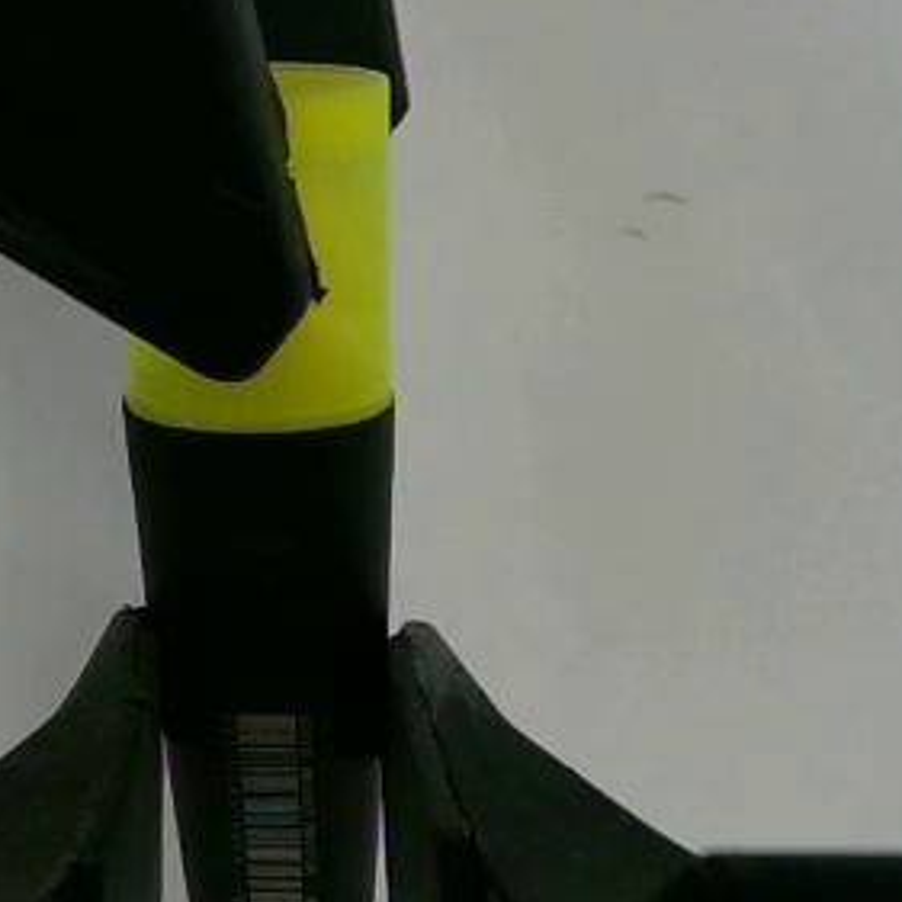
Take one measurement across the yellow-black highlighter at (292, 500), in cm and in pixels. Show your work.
Physical size ≈ 2.6 cm
Edge pixels: (136, 500), (390, 500)
Size in pixels = 390 - 136 = 254 px
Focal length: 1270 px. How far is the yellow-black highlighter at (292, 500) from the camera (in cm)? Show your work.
Distance from the camera = focal length × physical size / size in pixels = 1270 × 2.6 / 254 = 13.0 cm
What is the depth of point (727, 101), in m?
0.420
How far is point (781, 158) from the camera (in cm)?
41.3
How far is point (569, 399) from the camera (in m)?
0.393
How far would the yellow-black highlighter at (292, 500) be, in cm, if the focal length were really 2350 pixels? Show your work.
Distance from the camera = focal length × physical size / size in pixels = 2350 × 2.6 / 254 = 24.1 cm
